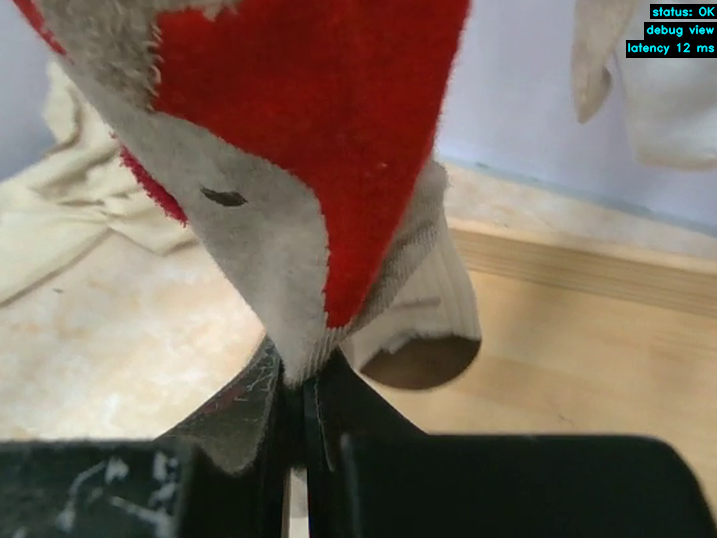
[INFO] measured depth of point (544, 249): 469 mm
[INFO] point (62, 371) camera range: 493 mm
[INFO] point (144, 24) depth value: 54 mm
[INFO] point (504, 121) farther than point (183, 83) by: 528 mm
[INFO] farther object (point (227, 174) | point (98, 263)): Point (98, 263)
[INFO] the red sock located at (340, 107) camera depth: 62 mm
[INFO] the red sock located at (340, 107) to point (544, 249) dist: 434 mm
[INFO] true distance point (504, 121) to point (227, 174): 559 mm
